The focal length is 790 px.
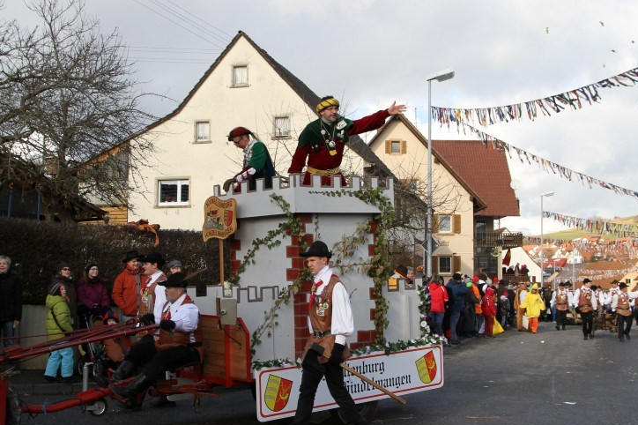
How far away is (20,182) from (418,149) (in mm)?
30123

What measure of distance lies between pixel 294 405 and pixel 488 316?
714 inches

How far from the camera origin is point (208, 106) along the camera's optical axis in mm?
36012

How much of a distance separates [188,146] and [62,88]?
780 inches

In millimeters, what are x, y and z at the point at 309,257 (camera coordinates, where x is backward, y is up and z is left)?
(-7399, -417, 88)

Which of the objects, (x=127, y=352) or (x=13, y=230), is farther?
(x=13, y=230)

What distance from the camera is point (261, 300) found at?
25.8ft

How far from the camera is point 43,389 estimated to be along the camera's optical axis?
10.5 meters

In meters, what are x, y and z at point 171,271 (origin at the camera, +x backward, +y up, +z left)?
(-8.28, -0.62, 1.56)

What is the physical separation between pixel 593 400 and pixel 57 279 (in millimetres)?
7536

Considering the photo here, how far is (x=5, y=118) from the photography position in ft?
50.9

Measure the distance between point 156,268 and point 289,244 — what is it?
1711 millimetres

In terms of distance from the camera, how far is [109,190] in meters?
18.5

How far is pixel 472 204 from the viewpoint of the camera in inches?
1914

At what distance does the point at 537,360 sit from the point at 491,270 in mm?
46651

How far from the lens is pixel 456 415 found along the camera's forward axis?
876 cm

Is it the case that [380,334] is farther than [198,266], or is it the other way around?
[198,266]

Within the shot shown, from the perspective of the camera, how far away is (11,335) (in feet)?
37.3

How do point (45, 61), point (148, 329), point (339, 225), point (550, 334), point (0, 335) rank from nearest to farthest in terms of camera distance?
point (148, 329) → point (339, 225) → point (0, 335) → point (45, 61) → point (550, 334)

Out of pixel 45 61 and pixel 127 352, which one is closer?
pixel 127 352

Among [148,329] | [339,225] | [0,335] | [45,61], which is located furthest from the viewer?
[45,61]

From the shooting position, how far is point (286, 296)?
26.5 ft

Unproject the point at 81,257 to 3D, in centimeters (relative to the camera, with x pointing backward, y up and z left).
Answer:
(-1387, -80, 421)
